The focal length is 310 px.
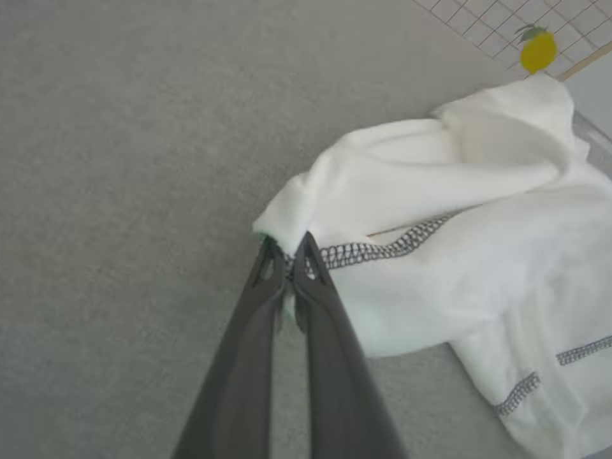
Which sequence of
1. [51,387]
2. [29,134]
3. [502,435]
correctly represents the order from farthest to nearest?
[502,435] > [29,134] > [51,387]

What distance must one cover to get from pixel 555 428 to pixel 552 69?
32.89 inches

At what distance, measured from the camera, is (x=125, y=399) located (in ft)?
0.444

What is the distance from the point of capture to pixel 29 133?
14.8 centimetres

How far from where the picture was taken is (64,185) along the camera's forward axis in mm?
148

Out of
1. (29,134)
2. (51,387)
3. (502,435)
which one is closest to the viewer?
(51,387)

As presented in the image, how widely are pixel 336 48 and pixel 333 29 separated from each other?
2.0 centimetres

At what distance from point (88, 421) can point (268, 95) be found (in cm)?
20.2

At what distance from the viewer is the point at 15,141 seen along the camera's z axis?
145 mm

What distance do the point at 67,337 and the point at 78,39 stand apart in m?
0.172

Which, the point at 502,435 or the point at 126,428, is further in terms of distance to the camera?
the point at 502,435

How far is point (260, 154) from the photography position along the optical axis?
0.189 m

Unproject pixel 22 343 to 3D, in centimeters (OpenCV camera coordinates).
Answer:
(-12.4, 5.1, 12.5)

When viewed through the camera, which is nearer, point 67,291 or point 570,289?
point 67,291

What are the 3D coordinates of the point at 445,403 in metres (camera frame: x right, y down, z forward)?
(0.082, 0.102, 0.193)

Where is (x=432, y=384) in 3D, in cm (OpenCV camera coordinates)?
(7.3, 9.1, 19.3)

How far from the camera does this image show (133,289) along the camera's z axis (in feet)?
0.483

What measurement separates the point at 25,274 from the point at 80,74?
11.6 cm

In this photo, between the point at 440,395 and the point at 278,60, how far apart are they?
0.784ft

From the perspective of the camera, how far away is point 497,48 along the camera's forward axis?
0.743 meters

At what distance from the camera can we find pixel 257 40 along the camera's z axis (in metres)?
0.215

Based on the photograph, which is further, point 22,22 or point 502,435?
point 502,435

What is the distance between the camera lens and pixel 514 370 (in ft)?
0.664
